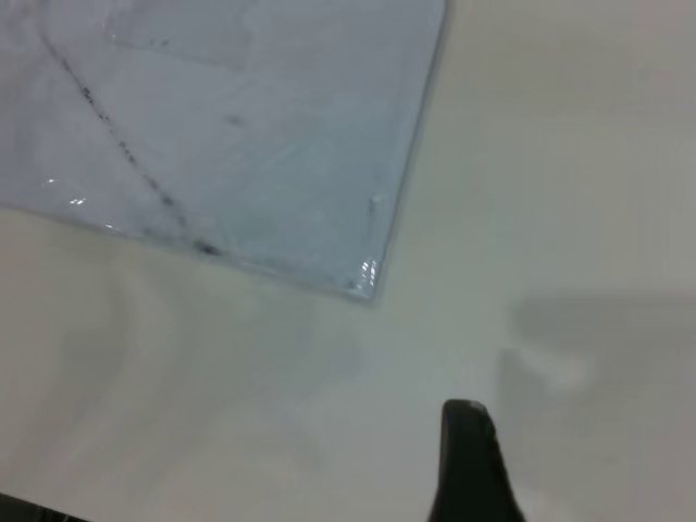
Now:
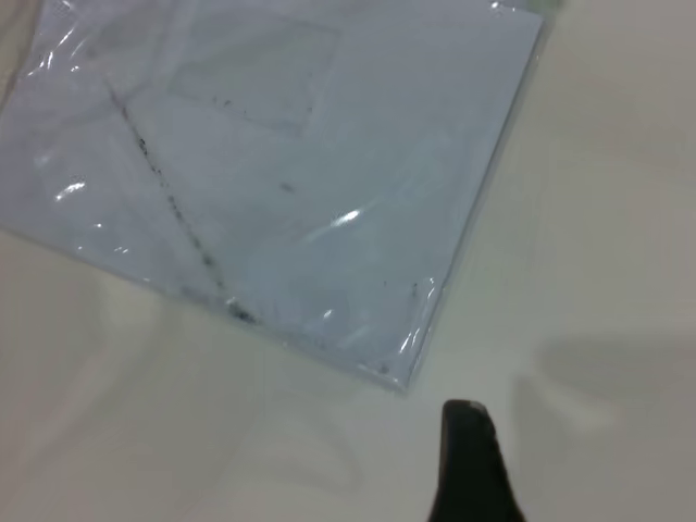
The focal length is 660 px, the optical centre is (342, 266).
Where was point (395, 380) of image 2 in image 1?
[360, 292]
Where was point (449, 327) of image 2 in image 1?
[406, 237]
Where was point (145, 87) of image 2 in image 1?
[82, 35]
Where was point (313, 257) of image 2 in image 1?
[270, 185]
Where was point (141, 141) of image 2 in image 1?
[86, 91]
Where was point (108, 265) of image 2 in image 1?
[66, 216]
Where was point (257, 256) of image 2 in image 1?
[214, 190]
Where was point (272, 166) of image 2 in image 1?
[219, 101]
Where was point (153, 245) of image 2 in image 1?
[110, 191]
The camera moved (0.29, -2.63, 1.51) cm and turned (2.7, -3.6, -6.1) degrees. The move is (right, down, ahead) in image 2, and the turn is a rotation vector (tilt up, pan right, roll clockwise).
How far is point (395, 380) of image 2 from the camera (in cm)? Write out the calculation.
In image 1: (360, 292)
Lens distortion: small
Corrected for the turn = (360, 292) rotated by (-2.7, 3.6, 6.1) degrees = (397, 327)
Disparity in y = 327 - 380 = -53 px
Pixels from centre = 327 - 266 = 61 px
Depth = (focal length * move down - pixels from centre * move ahead) / disparity = (660 * (-2.63) - 61 * 1.51) / (-53) = (-1735.8 - 92.11) / (-53) = -1827.91 / (-53) = 34.5 cm
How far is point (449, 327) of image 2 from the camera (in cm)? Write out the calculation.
In image 1: (406, 237)
Lens distortion: small
Corrected for the turn = (406, 237) rotated by (-2.7, 3.6, 6.1) degrees = (449, 277)
Disparity in y = 277 - 327 = -50 px
Pixels from centre = 277 - 266 = 11 px
Depth = (focal length * move down - pixels from centre * move ahead) / disparity = (660 * (-2.63) - 11 * 1.51) / (-50) = (-1735.8 - 16.61) / (-50) = -1752.41 / (-50) = 35.0 cm
